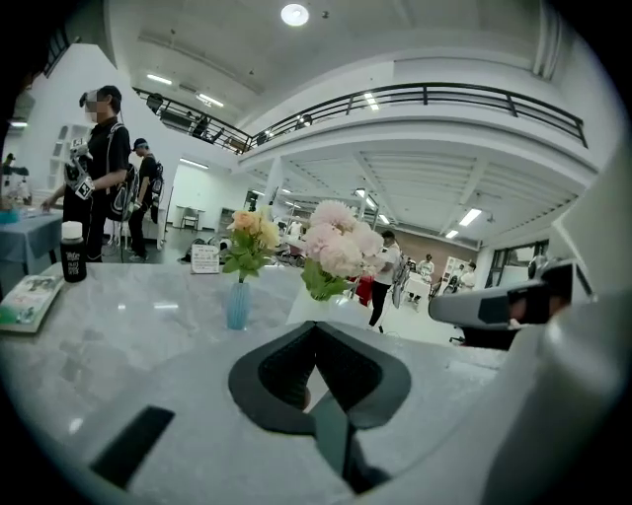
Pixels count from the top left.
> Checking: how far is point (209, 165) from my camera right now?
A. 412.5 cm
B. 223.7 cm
A
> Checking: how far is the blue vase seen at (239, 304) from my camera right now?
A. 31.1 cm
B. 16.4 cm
A
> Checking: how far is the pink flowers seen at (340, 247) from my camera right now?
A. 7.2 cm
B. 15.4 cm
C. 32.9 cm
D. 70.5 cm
B
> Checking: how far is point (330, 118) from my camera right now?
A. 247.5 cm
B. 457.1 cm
A
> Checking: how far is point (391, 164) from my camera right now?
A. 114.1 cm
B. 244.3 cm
B
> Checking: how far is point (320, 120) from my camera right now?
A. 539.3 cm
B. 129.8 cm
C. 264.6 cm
C
